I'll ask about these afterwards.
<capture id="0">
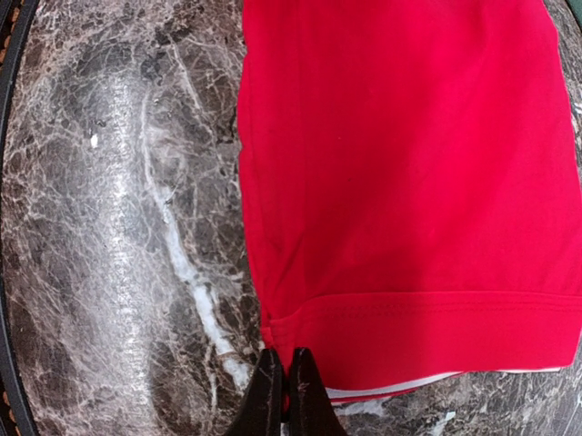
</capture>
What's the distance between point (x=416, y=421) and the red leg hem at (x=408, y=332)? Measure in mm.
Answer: 50 millimeters.
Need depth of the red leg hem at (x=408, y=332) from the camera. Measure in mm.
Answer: 99 millimeters.
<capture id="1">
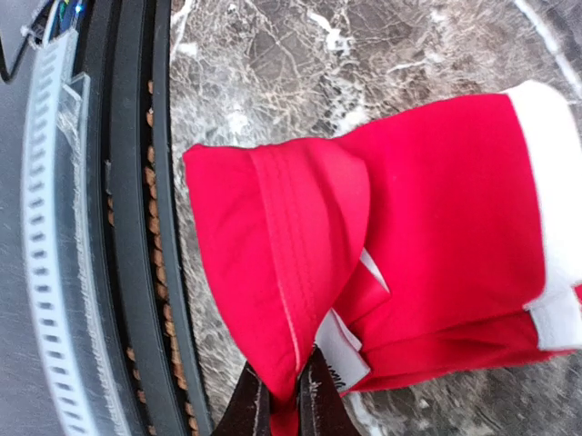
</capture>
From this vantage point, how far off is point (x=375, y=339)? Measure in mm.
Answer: 104 millimeters.
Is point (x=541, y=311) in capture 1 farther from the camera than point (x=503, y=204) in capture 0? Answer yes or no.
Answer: No.
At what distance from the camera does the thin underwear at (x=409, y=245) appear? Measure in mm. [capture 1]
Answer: 105 millimeters.
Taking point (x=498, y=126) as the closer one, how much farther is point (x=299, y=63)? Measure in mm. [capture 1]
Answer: 37 millimeters.
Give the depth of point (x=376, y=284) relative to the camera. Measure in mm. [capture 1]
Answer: 105 millimeters.
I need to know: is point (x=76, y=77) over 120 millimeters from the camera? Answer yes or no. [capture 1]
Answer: Yes.
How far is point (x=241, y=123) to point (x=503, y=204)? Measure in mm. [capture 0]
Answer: 110 millimeters.
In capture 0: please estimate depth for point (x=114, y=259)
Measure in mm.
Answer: 90 millimeters.
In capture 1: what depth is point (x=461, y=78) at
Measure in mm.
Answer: 112 millimeters.
